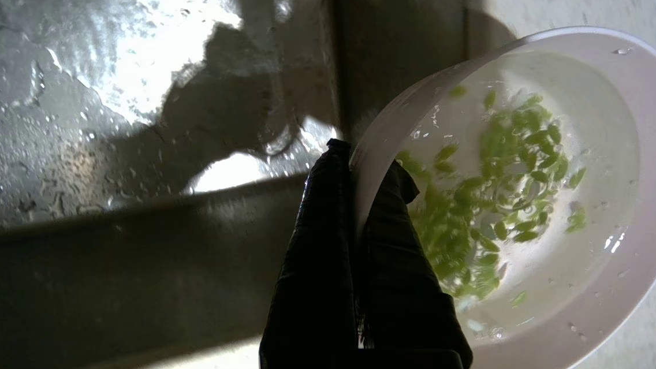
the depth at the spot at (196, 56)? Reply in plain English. The spot at (196, 56) lies at roughly 17.9 centimeters from the camera.
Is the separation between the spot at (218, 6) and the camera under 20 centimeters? yes
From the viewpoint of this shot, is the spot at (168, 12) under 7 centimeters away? no
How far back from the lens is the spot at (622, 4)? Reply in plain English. The spot at (622, 4) lies at roughly 19.2 centimeters from the camera.
